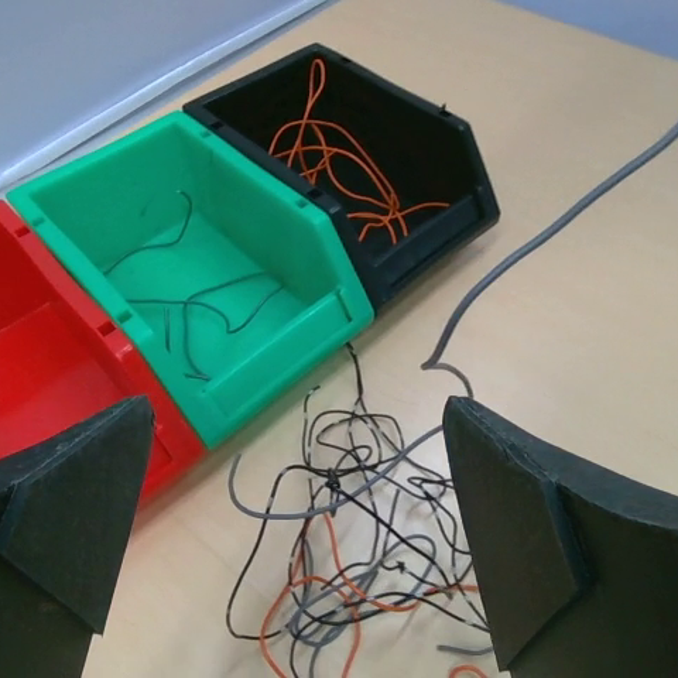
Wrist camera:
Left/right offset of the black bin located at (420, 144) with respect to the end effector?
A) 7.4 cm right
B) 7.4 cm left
A
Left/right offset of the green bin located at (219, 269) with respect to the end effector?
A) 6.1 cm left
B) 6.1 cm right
A
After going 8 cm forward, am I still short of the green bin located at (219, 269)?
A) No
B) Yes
B
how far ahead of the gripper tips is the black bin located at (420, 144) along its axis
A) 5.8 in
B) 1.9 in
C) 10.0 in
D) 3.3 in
C
